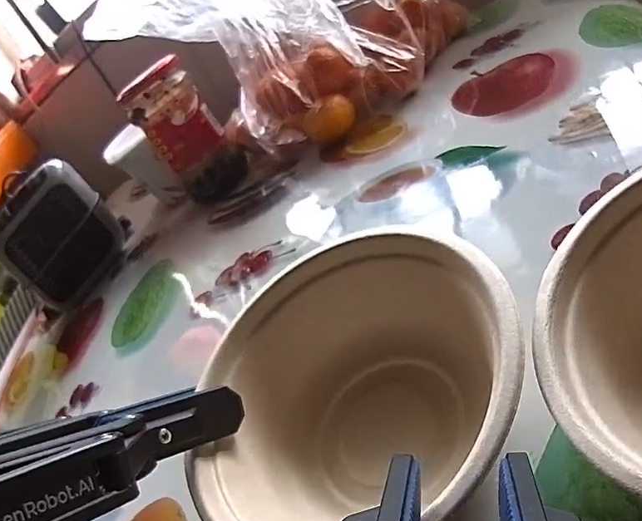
- Has the spot at pixel (72,218) got more than 11 in of space between it and the camera? Answer yes or no.
= Yes
- How far away from the viewer does the spot at pixel (264,47) sit? Report lengths in inches. Just the number.
= 16.2
- farther from camera: the spot at pixel (338,68) or the spot at pixel (446,375)?
= spot at pixel (338,68)
- Pick the nearer of the spot at pixel (84,381) and the spot at pixel (412,326).
= spot at pixel (412,326)
- What's the distance from my viewpoint to the spot at pixel (436,316)? Report lengths in inches. Just the number.
= 7.3
